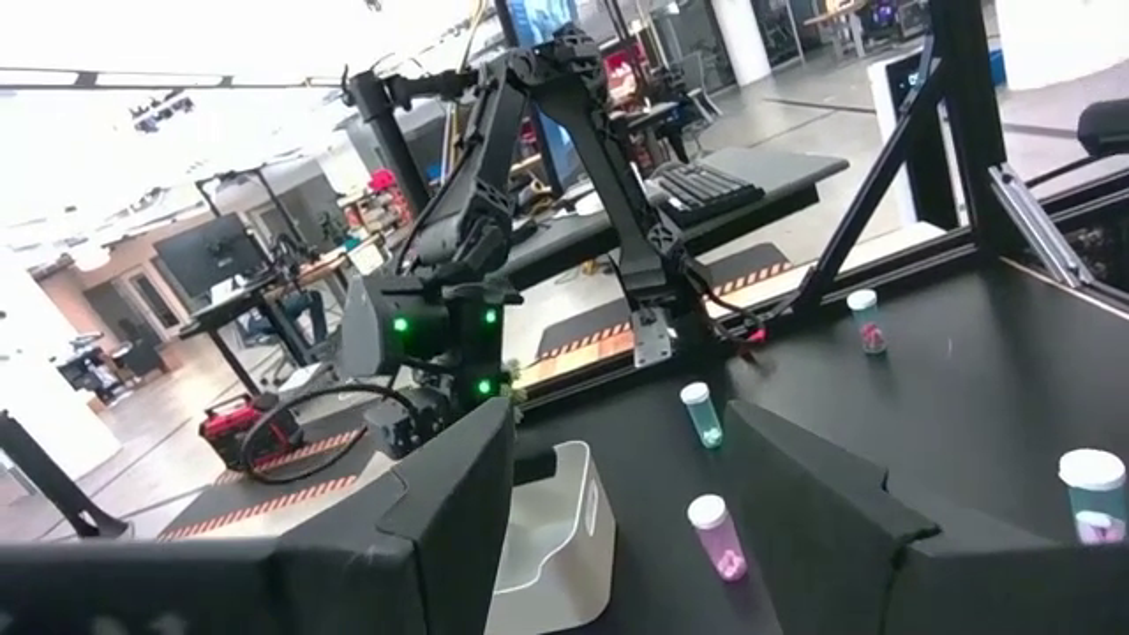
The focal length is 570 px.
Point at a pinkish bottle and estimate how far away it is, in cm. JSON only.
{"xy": [708, 512], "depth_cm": 40.2}
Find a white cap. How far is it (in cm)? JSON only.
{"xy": [1091, 470], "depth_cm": 30.4}
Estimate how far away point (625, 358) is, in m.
0.784
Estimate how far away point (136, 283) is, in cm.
467.3
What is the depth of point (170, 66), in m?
3.180
